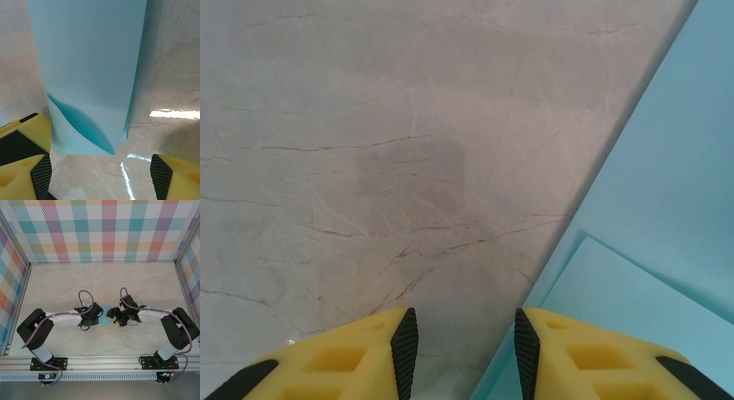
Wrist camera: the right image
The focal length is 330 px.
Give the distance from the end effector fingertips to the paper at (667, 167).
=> 7.9cm
